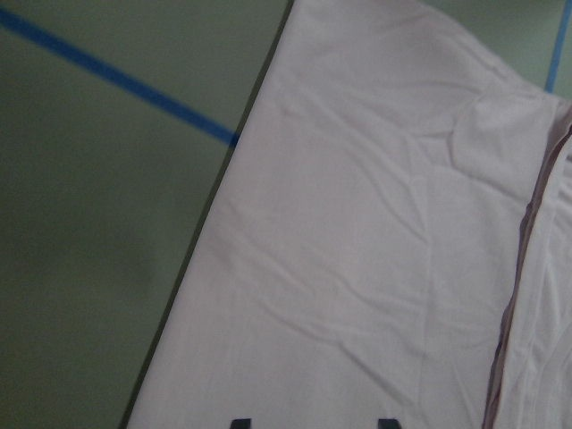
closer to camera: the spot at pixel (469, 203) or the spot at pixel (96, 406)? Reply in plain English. The spot at pixel (96, 406) is the nearer one.
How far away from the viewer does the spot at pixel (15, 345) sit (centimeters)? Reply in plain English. The camera is 20.7 cm from the spot at pixel (15, 345).
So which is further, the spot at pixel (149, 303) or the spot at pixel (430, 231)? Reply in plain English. The spot at pixel (430, 231) is deeper.
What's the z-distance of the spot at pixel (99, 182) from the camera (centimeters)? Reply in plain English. Close to 23.4 cm.
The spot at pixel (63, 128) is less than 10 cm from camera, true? no
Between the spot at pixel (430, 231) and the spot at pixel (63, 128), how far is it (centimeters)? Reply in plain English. It's about 25.6 cm.
